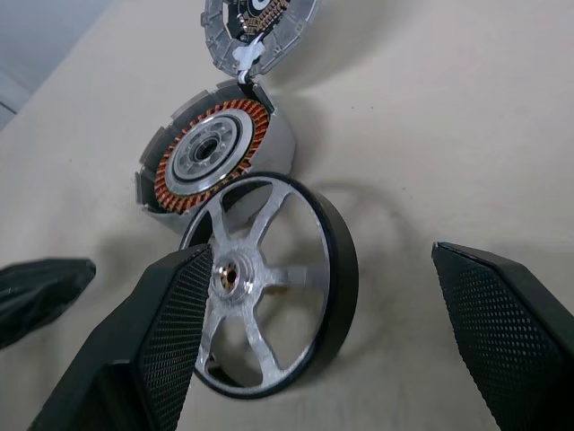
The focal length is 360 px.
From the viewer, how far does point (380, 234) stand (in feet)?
0.440

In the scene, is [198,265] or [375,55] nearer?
[198,265]

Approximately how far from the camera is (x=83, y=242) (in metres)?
0.240

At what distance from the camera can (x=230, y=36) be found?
7.95 inches

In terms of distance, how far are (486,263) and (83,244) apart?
244 mm

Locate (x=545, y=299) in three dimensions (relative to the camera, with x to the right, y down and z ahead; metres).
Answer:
(0.049, 0.016, 0.066)

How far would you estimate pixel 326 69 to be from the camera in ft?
0.666

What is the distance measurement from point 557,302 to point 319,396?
79mm

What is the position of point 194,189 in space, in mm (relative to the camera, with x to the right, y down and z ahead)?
(-46, -14, 176)

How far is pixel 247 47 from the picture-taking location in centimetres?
19.5

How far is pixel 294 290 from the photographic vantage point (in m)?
0.143

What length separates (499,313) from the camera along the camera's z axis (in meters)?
0.072

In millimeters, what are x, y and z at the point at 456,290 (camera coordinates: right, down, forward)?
(43, 19, 90)

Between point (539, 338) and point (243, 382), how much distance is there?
0.102 meters

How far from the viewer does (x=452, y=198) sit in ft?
0.420

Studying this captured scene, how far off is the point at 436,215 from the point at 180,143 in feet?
0.478

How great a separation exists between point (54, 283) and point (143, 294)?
11.9cm

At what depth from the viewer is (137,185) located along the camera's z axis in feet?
0.657

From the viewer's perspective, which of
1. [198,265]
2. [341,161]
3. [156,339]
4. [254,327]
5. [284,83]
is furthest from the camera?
[284,83]

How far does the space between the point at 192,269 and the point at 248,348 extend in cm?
6.8

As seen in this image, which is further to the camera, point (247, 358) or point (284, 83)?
point (284, 83)

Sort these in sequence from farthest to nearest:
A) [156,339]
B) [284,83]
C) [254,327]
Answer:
1. [284,83]
2. [254,327]
3. [156,339]

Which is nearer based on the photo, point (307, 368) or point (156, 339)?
point (156, 339)
